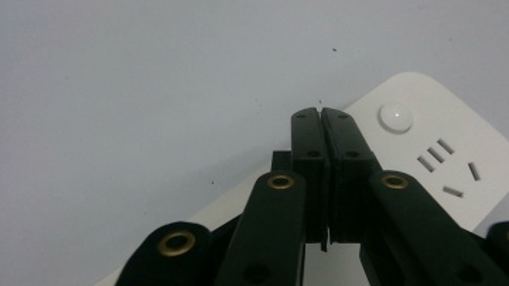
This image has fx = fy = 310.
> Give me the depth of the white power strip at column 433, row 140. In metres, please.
0.127
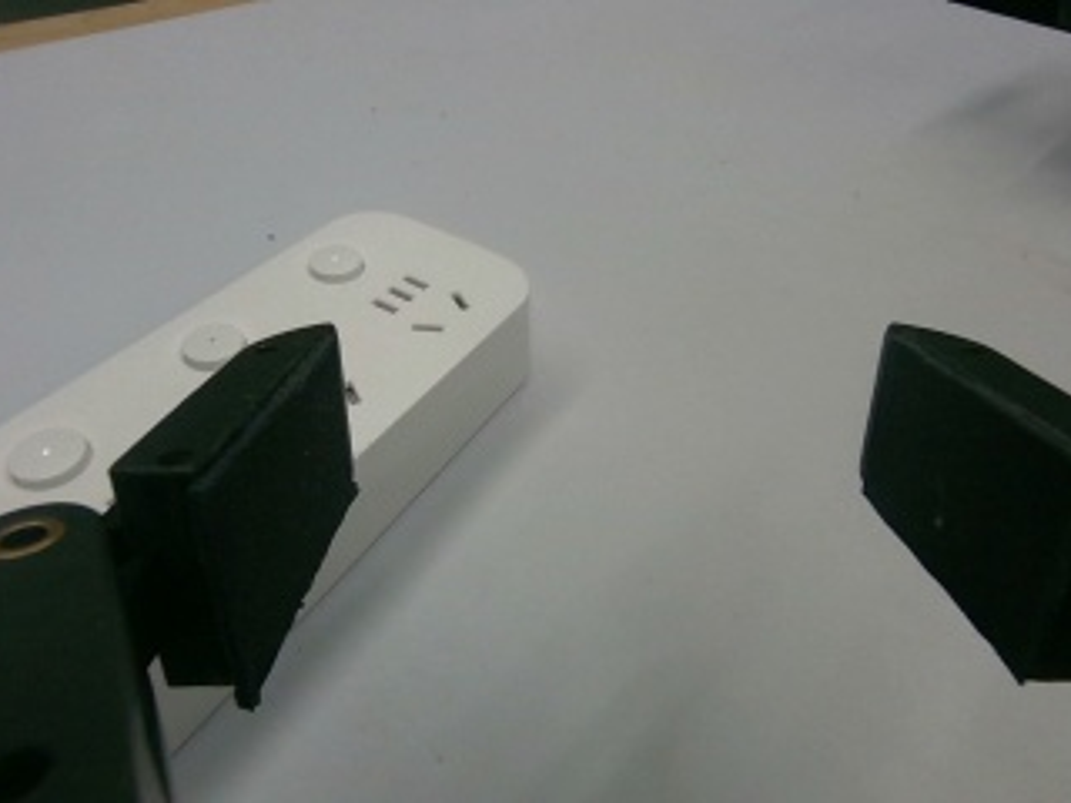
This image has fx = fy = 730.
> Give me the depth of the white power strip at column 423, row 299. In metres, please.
0.192
